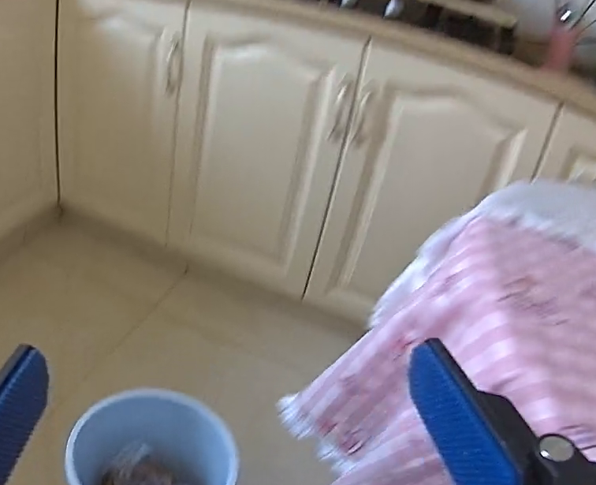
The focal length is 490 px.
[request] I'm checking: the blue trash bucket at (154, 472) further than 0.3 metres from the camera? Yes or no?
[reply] yes
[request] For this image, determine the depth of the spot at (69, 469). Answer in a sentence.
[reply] The distance between the lens and the spot at (69, 469) is 0.559 metres.
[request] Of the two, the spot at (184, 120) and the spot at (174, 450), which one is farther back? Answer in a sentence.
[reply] Of the spot at (184, 120) and the spot at (174, 450), the one sitting further away is the spot at (184, 120).
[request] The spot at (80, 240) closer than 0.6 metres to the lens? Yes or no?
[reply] no
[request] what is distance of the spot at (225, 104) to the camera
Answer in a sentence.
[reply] The z-distance from the camera to the spot at (225, 104) is 1.062 metres.
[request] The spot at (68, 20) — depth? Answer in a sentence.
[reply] From where the picture was taken, the spot at (68, 20) is about 1.076 metres away.
